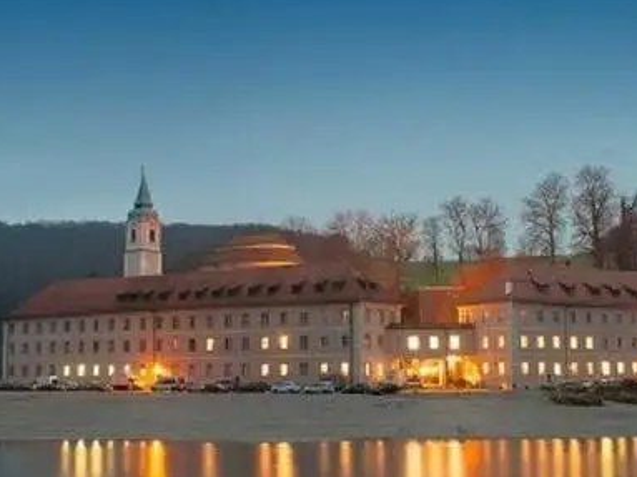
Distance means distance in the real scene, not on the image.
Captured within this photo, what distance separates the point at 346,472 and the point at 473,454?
998cm

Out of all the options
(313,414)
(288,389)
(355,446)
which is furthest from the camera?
(288,389)

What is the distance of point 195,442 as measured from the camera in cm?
5822

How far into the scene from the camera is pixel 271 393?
76.1 metres

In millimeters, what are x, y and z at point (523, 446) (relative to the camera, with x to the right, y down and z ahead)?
(9045, 9211, 52988)

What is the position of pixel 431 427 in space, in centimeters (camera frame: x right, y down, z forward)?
(578, 972, 6159)

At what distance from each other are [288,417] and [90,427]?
422 inches

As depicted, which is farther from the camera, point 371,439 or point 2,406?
point 2,406

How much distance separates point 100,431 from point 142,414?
3525mm

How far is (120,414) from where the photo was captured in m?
68.0

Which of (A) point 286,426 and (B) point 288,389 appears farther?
(B) point 288,389

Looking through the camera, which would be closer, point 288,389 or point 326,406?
point 326,406

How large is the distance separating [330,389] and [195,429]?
633 inches

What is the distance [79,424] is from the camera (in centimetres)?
6683

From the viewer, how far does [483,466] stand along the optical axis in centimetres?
4237

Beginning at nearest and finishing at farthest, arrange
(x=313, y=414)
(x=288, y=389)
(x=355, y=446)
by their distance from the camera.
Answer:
(x=355, y=446)
(x=313, y=414)
(x=288, y=389)

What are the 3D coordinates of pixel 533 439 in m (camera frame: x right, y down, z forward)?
(10.39, 9.76, 58.02)

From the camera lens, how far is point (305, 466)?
4276cm

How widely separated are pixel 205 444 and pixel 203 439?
3.44m

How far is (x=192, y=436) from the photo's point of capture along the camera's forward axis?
62.0 metres

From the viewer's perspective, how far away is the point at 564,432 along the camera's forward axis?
202 ft

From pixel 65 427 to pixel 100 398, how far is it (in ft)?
24.6

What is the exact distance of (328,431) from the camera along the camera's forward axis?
61245 mm
